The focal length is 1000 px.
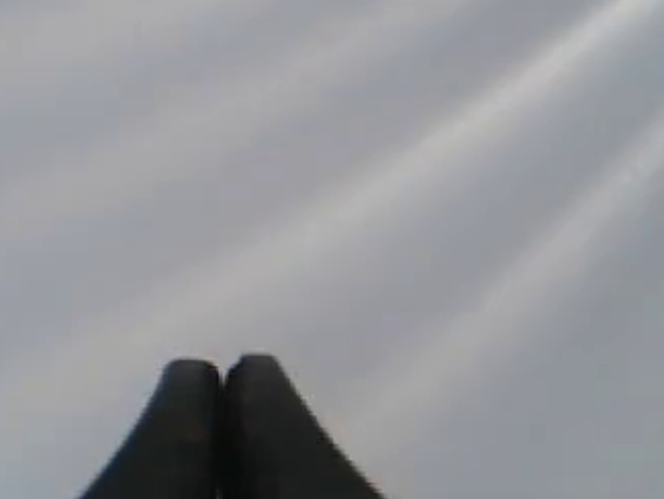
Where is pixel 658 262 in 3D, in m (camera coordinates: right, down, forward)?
(0.219, 0.008, 0.717)

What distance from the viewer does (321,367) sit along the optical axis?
677mm

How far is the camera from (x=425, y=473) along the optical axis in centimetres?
70.3

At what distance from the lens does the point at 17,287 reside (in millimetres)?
623

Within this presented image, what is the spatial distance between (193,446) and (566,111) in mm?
623

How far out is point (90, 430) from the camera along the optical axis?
647 mm

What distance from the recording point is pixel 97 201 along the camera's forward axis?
627mm

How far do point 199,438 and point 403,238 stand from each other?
57.8cm

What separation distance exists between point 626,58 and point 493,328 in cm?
19.9

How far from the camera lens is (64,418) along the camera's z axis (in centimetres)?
64.2

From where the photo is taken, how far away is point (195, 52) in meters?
0.628

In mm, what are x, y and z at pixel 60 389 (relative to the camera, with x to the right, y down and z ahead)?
(-175, 91, 638)

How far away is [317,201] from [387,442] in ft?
0.560

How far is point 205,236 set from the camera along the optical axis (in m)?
0.645

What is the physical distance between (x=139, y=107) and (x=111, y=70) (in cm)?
2.9

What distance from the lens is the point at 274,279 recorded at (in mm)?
660

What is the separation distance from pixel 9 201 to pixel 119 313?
0.330ft

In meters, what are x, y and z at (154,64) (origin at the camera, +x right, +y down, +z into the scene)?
(-0.112, -0.117, 0.623)
